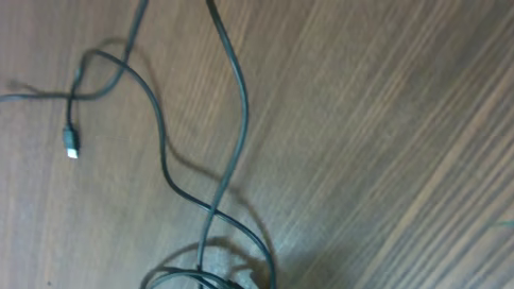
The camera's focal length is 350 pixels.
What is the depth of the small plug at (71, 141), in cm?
28.6
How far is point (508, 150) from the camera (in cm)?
13.7
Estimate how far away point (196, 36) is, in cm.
20.0
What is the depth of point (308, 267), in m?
0.194
